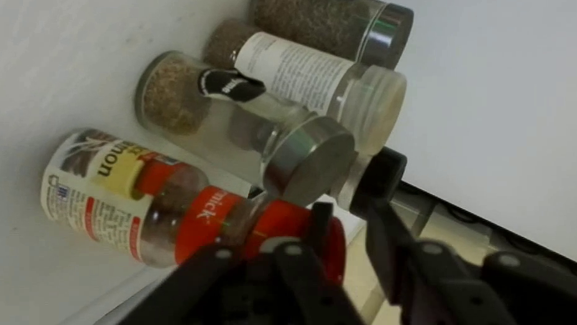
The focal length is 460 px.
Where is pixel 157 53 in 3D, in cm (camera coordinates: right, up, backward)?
(-6.3, 5.2, -21.8)

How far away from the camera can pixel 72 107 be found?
0.18 m

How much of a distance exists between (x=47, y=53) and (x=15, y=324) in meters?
0.13

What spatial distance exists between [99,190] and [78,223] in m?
0.02

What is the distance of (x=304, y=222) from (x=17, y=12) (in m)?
0.12

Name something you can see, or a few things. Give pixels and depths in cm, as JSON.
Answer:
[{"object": "white-labelled bottle", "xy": [296, 72], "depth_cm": 23.3}, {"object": "red container", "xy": [159, 205], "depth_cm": 16.3}, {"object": "silver-capped jar", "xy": [245, 124], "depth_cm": 19.2}]

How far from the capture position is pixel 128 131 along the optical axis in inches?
8.67

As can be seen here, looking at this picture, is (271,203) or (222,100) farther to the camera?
(222,100)

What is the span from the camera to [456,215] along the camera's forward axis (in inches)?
29.56

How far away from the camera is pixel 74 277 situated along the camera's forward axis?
0.23 metres

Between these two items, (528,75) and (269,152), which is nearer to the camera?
(269,152)

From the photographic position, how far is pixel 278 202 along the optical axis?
0.16m

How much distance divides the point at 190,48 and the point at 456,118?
1.682 feet

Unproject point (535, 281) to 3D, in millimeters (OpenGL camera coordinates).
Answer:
(62, -30, -118)

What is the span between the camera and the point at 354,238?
2.184 feet

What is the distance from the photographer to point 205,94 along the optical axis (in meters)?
0.20

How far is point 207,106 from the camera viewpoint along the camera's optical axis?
198 mm

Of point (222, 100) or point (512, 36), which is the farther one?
point (512, 36)
